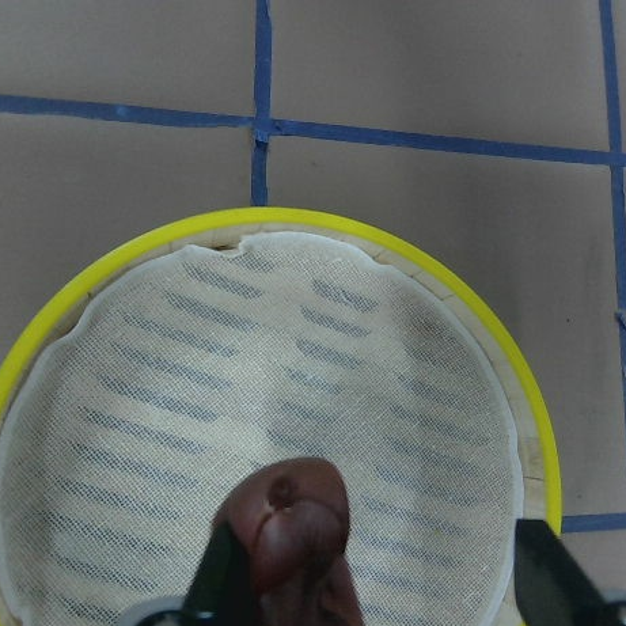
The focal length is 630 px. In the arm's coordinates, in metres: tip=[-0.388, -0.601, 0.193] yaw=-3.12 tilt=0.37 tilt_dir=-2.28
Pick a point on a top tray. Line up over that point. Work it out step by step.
Top tray: at (421, 462)
Going straight down, the gripper lands at: (268, 489)
Error right in the picture ≈ 0.055 m
Error up in the picture ≈ 0.017 m
Picture right, in the arm's axes = (cos(yaw), sin(yaw)) = (cos(-3.12), sin(-3.12)) = (-1.000, -0.022)
Picture up, in the arm's axes = (-sin(yaw), cos(yaw)) = (0.022, -1.000)
Move = error right * picture right + error up * picture up = 0.055 * (-1.000, -0.022) + 0.017 * (0.022, -1.000) = (-0.055, -0.018) m
Goal = tip + move = (-0.388, -0.601) + (-0.055, -0.018) = (-0.443, -0.619) m
Distance to move = sqrt((-0.055)^2 + (-0.018)^2) = 0.058 m
Lined up before moving (within 0.02 m)? 0.058 >= 0.02, so no
